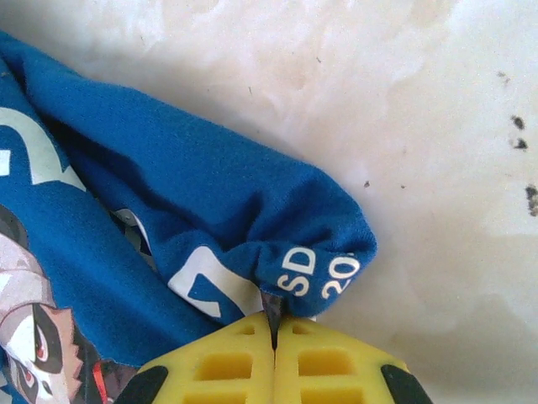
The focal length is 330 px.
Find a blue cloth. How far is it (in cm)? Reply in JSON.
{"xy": [224, 218], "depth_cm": 8.9}
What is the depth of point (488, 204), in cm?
7.1
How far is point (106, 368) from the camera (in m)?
0.09
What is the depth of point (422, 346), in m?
0.08
